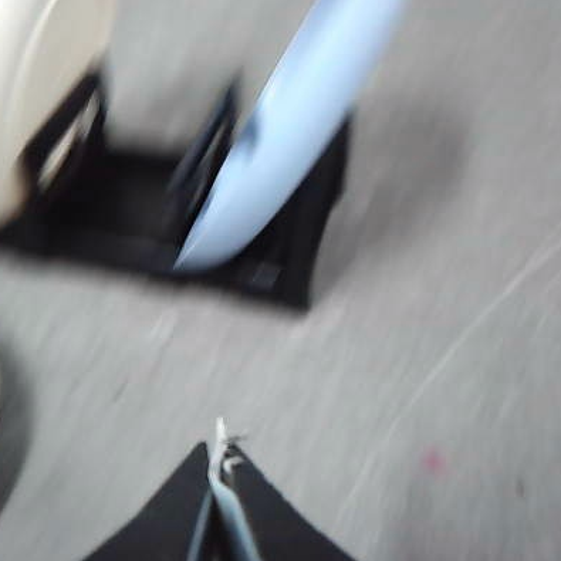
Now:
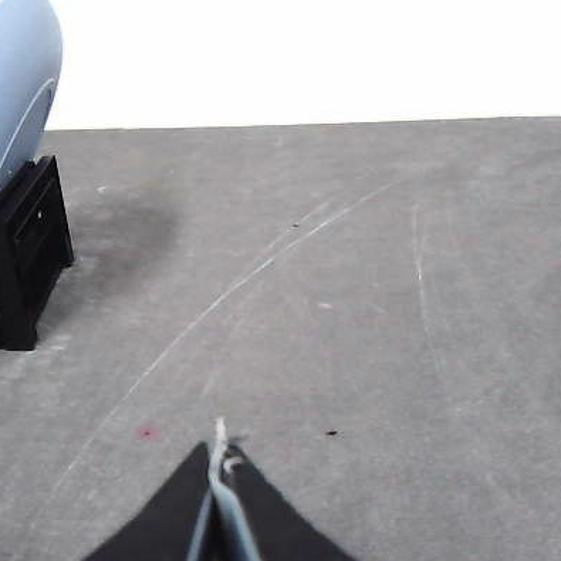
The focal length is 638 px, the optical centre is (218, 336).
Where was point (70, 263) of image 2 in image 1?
[342, 196]
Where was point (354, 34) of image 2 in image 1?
out of view
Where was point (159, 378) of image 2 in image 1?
[446, 389]
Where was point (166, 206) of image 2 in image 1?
[451, 117]
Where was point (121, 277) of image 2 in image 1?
[398, 227]
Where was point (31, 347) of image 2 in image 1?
[305, 316]
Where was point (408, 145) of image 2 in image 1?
out of view
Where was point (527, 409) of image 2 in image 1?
out of view
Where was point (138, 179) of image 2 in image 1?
[416, 67]
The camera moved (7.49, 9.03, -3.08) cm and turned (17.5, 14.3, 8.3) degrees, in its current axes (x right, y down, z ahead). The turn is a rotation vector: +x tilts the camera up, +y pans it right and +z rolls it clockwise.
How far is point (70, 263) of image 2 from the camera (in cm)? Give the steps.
Match in image 1: (342, 196)
Lens distortion: small
Corrected for the turn = (342, 196) rotated by (-17.5, -14.3, -8.3) degrees = (173, 390)
Disparity in y = 390 - 263 = 127 px
Pixels from centre = 390 - 336 = 54 px
Depth = (focal length * move down - pixels from centre * move ahead) / disparity = (638 * 9.03 - 54 * (-3.08)) / 127 = (5761.14 - (-166.32)) / 127 = 5927.46 / 127 = 46.7 cm
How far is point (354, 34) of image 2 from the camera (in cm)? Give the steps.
Match in image 1: out of view, so can't triangulate
Depth by eye ~ 68.2 cm
